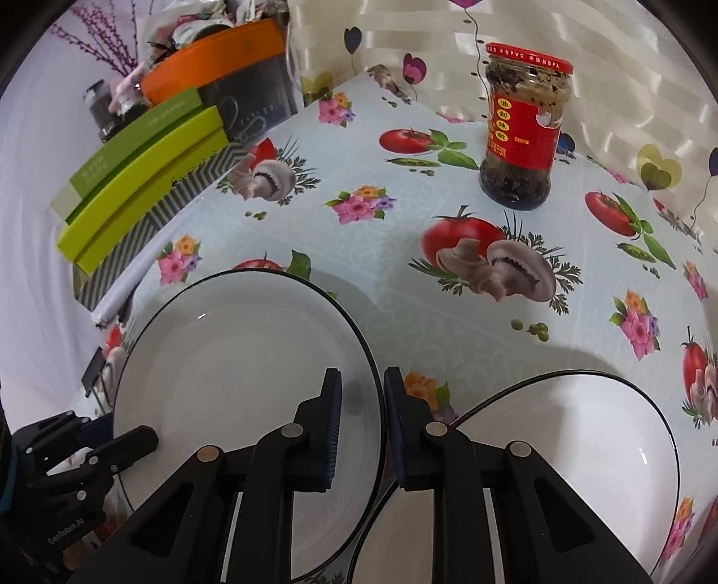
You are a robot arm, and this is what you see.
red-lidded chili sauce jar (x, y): <523, 130>
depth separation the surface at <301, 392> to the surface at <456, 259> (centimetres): 3.9
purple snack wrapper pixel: No purple snack wrapper in this image.
